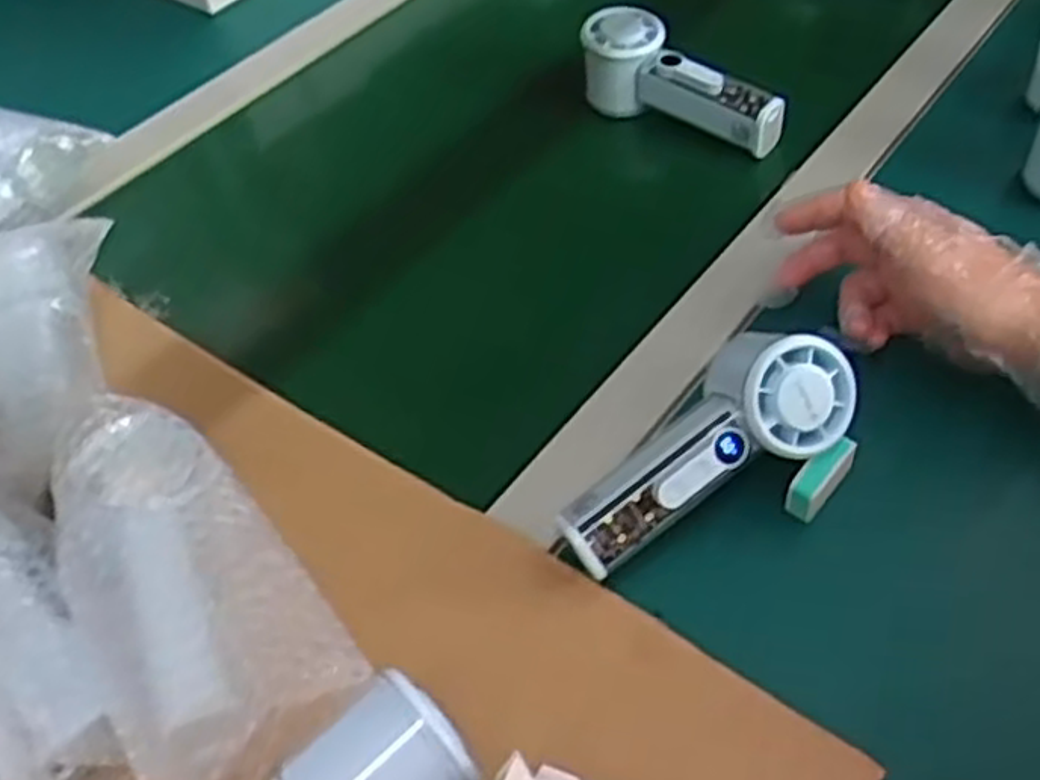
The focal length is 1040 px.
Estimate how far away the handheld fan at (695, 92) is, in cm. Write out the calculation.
Edges: (581, 48), (785, 107)
Actual span ≈ 14.9 cm
Span in the image = √((785 - 581)² + (107 - 48)²) = 212 px
Distance from the camera = focal length · actual span / span in the image = 1040 · 14.9 / 212 = 73.1 cm
